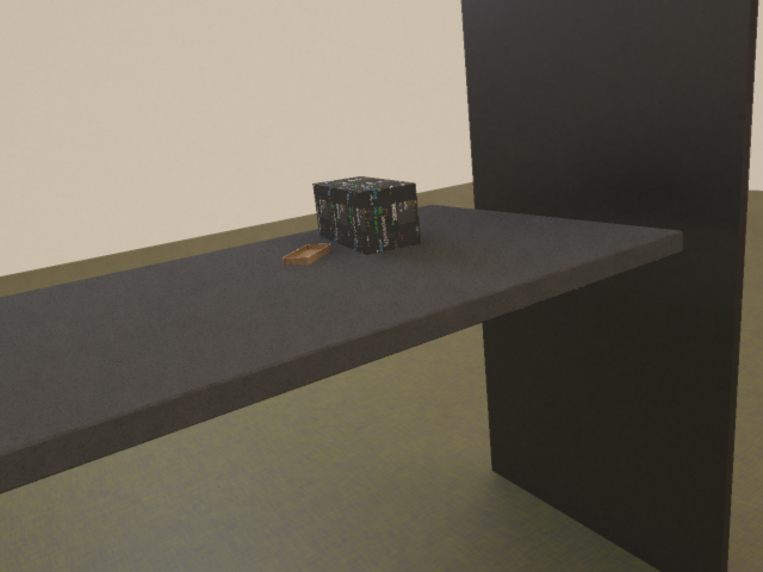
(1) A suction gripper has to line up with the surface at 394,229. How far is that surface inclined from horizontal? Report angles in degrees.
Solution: Roughly 90°.
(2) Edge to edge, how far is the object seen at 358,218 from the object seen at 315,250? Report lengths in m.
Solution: Roughly 0.025 m.
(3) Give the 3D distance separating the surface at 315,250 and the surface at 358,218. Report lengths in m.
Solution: Roughly 0.098 m.
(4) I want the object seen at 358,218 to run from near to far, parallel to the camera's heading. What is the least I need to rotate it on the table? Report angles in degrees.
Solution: Roughly 23°.
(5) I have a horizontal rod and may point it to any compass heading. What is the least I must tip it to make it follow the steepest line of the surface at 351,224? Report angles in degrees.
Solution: Roughly 90°.
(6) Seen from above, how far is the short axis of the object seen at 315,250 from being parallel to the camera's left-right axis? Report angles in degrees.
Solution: Roughly 21°.
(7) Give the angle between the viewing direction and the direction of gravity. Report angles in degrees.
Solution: Roughly 74°.
